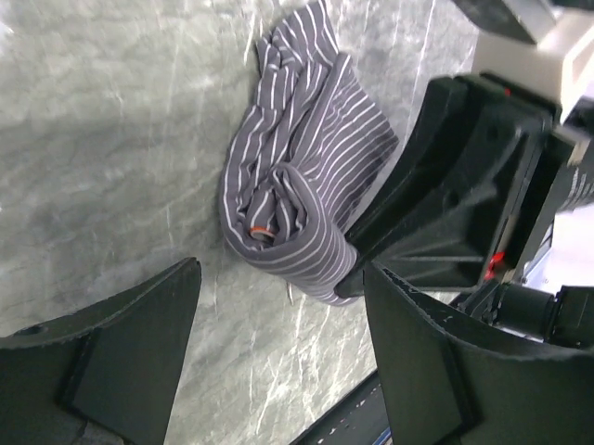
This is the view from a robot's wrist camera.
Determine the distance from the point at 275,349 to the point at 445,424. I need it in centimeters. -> ~16.8 centimeters
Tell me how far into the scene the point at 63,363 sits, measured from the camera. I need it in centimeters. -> ~6.3 centimeters
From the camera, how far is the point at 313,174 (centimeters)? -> ~20.5 centimeters
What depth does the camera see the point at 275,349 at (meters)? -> ~0.229 meters
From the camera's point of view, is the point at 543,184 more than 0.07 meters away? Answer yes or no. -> Yes
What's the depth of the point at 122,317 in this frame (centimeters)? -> ~8.5 centimeters
